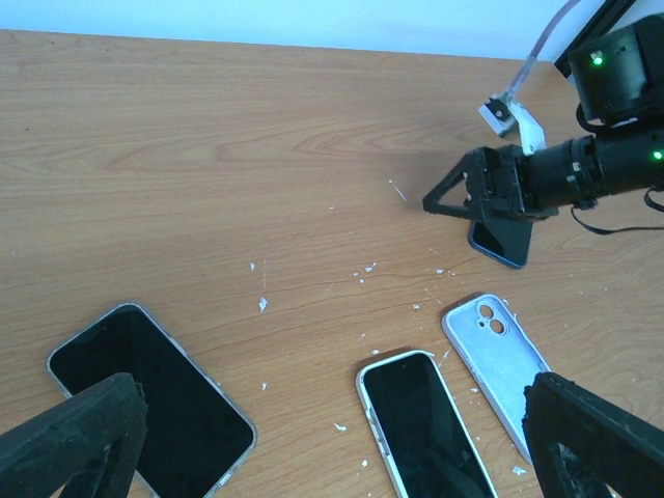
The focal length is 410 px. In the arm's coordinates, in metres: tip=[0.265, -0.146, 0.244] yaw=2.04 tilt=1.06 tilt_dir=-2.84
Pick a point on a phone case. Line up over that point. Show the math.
Phone case: at (503, 362)
Going straight down, the gripper lands at: (239, 483)
Gap right in the picture: about 0.238 m
Gap up in the picture: about 0.107 m
Picture right, in the arm's axes = (cos(yaw), sin(yaw)) = (cos(2.04), sin(2.04)) = (-0.452, 0.892)
Picture up, in the arm's axes = (-sin(yaw), cos(yaw)) = (-0.892, -0.452)
Move = gap right * picture right + gap up * picture up = 0.238 * (-0.452, 0.892) + 0.107 * (-0.892, -0.452) = (-0.203, 0.164) m
New position = tip + move = (0.265, -0.146) + (-0.203, 0.164) = (0.062, 0.018) m
Length of the move = sqrt((-0.203)^2 + 0.164^2) = 0.261 m
Lined up to begin with (within 0.02 m)? 0.261 >= 0.02, so no
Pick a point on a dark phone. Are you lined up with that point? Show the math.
Dark phone: at (501, 239)
Going straight down, the gripper lands at: (239, 483)
Gap right in the picture: about 0.267 m
Gap up in the picture: about 0.252 m
Picture right, in the arm's axes = (cos(yaw), sin(yaw)) = (cos(2.04), sin(2.04)) = (-0.452, 0.892)
Picture up, in the arm's axes = (-sin(yaw), cos(yaw)) = (-0.892, -0.452)
Move = gap right * picture right + gap up * picture up = 0.267 * (-0.452, 0.892) + 0.252 * (-0.892, -0.452) = (-0.345, 0.124) m
New position = tip + move = (0.265, -0.146) + (-0.345, 0.124) = (-0.080, -0.022) m
Length of the move = sqrt((-0.345)^2 + 0.124^2) = 0.367 m
Lined up (within 0.02 m)? 0.367 >= 0.02, so no
